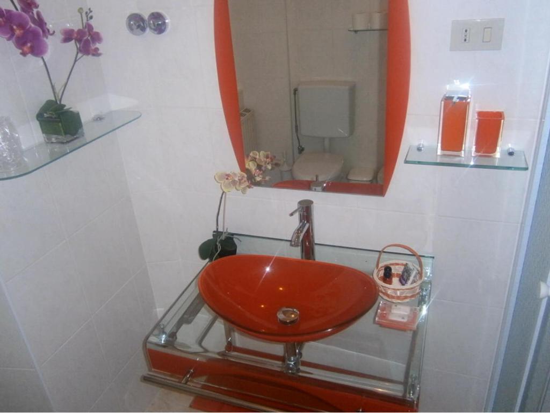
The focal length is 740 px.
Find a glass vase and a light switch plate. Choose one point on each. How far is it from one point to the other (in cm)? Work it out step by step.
Glass vase: pixel (59, 122), depth ≈ 174.3 cm
Light switch plate: pixel (477, 34), depth ≈ 160.3 cm
Difference across the image ≈ 96.0 cm
Depth difference = 174.3 − 160.3 = 14.0 cm
Distance = √(difference across the image² + depth difference²) = √(96.0² + 14.0²) = 97.0 cm
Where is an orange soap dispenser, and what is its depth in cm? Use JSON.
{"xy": [454, 119], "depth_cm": 165.0}
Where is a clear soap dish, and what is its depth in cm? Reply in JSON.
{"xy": [397, 316], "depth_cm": 173.3}
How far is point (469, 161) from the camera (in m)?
1.658
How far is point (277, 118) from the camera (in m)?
1.835
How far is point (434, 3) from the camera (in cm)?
161.6
